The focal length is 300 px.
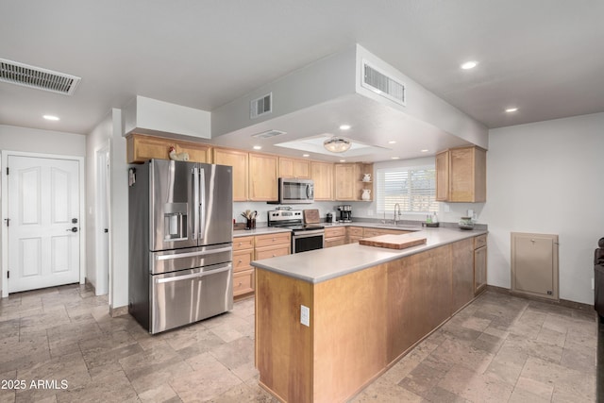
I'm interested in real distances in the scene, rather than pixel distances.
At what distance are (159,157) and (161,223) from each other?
0.98m

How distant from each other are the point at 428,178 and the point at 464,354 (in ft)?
10.9

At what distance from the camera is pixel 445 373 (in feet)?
7.99

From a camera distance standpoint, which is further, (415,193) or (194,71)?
(415,193)

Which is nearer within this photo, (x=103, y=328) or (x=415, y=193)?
(x=103, y=328)

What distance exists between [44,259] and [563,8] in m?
6.84

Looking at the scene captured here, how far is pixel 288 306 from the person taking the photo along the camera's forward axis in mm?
2018

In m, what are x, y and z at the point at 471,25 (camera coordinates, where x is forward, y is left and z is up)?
(1.93, -1.11, 1.15)

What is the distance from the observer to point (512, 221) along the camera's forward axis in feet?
14.5

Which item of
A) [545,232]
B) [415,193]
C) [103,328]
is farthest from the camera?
[415,193]

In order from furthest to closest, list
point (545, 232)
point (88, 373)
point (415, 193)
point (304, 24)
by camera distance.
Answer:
point (415, 193), point (545, 232), point (88, 373), point (304, 24)

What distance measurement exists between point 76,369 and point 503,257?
542 centimetres

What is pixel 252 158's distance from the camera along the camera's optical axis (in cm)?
475

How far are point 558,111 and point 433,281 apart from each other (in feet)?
9.14

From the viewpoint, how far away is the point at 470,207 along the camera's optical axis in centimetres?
484

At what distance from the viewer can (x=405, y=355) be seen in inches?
106

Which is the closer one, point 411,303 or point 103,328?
point 411,303

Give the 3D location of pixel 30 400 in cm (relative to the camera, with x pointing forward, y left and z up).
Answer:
(215, 198, -145)

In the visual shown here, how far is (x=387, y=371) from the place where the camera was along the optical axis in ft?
8.04

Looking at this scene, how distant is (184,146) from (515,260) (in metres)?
5.01

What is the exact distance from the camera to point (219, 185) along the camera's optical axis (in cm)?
365

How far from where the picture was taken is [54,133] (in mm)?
4867

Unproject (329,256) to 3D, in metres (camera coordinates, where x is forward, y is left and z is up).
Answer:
(2.49, -0.23, -0.46)
